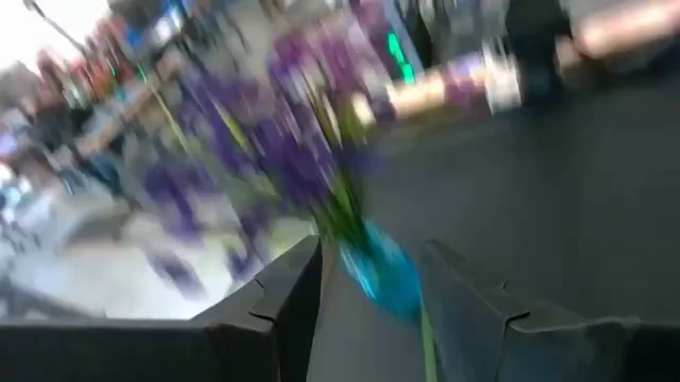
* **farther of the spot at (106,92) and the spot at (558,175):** spot at (106,92)
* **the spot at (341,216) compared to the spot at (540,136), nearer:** spot at (341,216)
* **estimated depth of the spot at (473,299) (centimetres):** 7
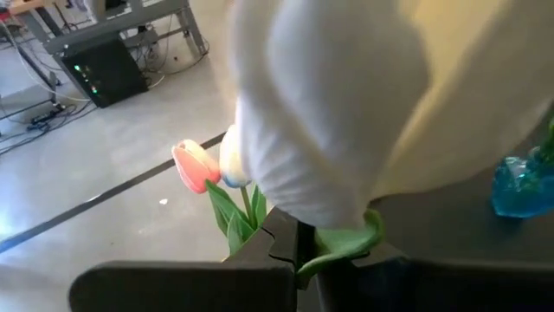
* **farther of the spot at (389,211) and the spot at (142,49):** spot at (142,49)
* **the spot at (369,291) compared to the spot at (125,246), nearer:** spot at (369,291)
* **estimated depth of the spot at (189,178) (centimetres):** 23
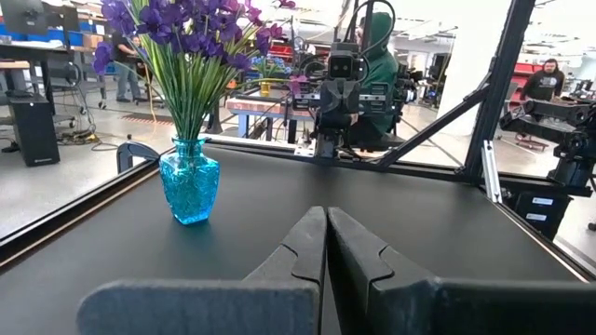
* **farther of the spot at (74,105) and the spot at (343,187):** spot at (74,105)
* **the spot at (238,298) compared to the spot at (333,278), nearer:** spot at (238,298)
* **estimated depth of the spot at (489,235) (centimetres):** 50
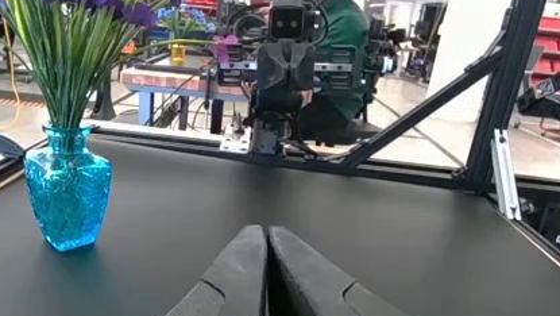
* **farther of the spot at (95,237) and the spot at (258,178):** spot at (258,178)
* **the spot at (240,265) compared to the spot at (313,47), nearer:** spot at (240,265)
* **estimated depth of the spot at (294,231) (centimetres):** 53
